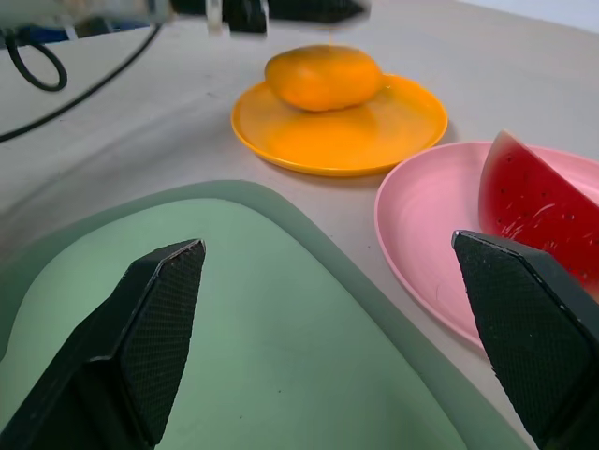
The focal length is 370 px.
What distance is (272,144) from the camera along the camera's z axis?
33.4cm

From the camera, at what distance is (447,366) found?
17.9cm

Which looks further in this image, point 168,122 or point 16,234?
point 168,122

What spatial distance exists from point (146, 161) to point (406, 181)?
0.731ft

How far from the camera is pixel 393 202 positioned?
0.256 m

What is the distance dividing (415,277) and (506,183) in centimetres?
8.0

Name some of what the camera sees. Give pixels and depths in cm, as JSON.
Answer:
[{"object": "mango", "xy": [323, 77], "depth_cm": 33.2}]

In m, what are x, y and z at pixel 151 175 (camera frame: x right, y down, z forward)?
(-0.121, -0.041, 0.311)

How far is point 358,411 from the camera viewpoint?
0.163 m

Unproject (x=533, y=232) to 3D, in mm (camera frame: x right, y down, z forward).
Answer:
(133, 5, 204)

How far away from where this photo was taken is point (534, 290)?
0.069 metres

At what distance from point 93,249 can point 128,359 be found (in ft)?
0.693

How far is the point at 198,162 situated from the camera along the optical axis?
1.058 ft

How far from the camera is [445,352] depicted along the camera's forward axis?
0.605 feet

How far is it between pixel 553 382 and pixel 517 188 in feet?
0.590

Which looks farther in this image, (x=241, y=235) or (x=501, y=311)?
(x=241, y=235)

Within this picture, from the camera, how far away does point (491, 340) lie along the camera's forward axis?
84 mm

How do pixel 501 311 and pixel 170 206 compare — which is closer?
pixel 501 311
